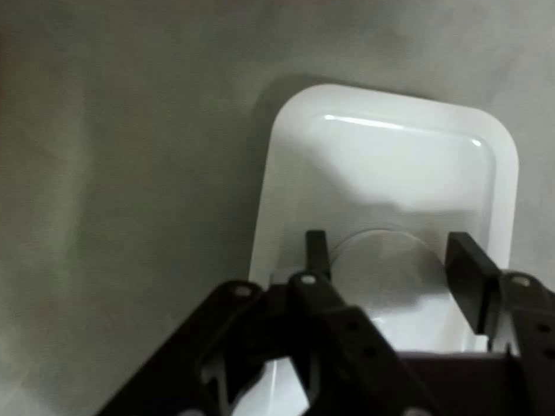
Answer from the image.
Prompt: Between the surface at <512, 100> and the surface at <226, 291>, what's the distance in inches? Round it.
Response: around 7 inches

Prompt: Where along the depth axis is the surface at <36, 310>, counting from the camera in inches? Round it.
Response: around 8 inches

Prompt: depth from camera for the surface at <226, 291>
In inches, please. Round it.
Response: around 5 inches

Prompt: What is the Euclidean distance between the surface at <382, 352> and the surface at <300, 44> in inches? Round it.
Response: around 6 inches

Prompt: The surface at <512, 100> vs the surface at <382, 352>, which is nearer the lens?
Response: the surface at <382, 352>

Prompt: Compare the surface at <300, 44> with the surface at <283, 162>: which one is closer to the camera?
Response: the surface at <283, 162>

Prompt: Would the surface at <554, 57> be more than 6.1 inches from the camera in this shot?
Response: yes

Prompt: What's the length of the vector from the surface at <36, 310> to the surface at <283, 162> in inches? Round it.
Response: around 5 inches

